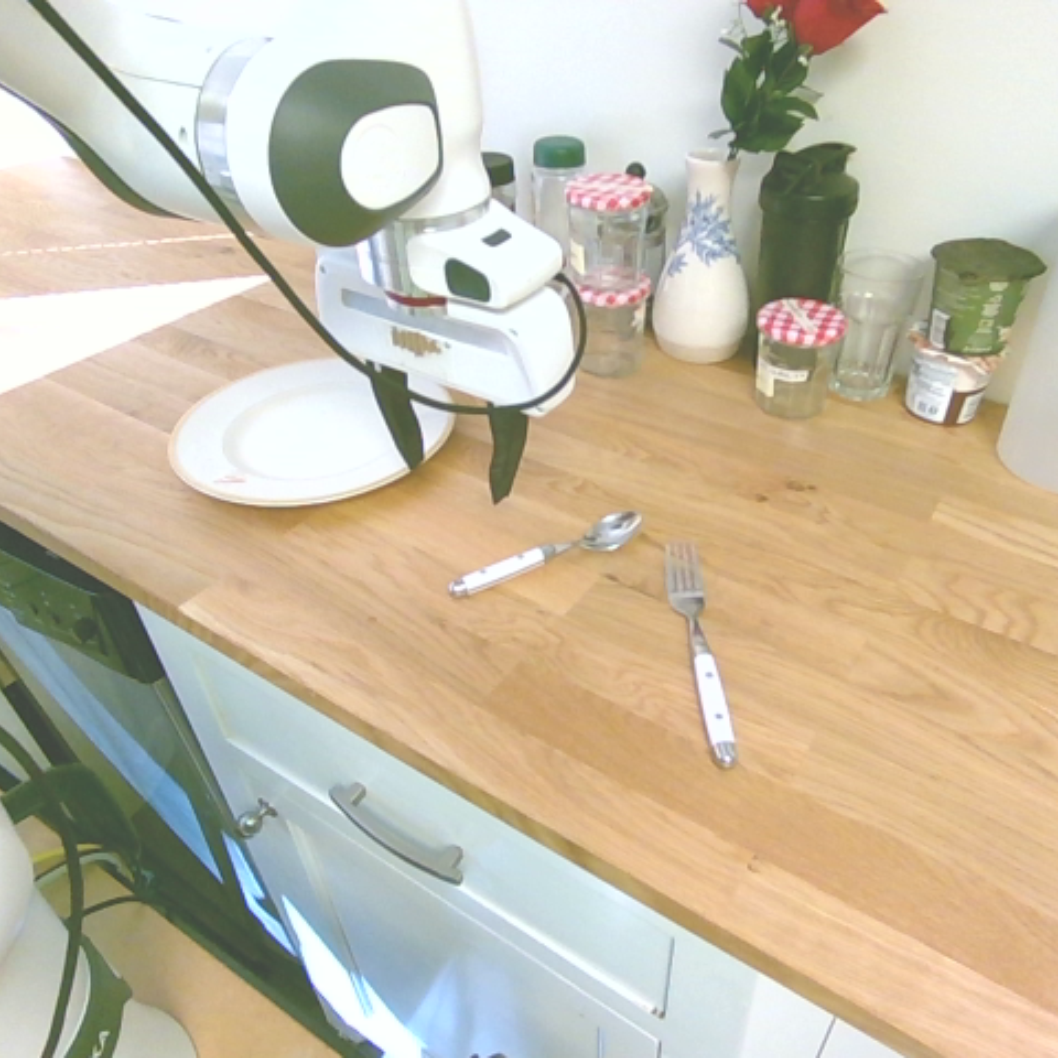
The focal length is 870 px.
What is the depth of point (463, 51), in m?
0.465
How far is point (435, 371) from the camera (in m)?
0.588
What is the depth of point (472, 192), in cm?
50.8
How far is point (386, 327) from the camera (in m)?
0.590
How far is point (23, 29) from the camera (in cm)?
37.4
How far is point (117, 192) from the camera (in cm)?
46.1
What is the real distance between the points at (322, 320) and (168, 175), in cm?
19.6
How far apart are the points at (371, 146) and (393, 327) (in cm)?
18.4
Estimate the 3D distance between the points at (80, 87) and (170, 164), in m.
0.049
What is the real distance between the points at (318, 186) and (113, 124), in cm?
11.5
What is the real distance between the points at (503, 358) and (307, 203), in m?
0.167
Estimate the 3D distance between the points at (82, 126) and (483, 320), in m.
0.222
